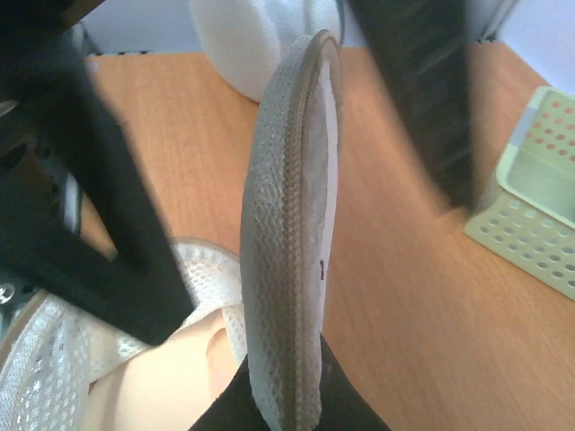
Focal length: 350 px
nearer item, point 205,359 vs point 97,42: Point 205,359
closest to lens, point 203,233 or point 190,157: Point 203,233
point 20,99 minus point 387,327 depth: -214 mm
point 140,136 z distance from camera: 397 mm
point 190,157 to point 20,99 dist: 307 mm
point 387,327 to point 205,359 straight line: 152 mm
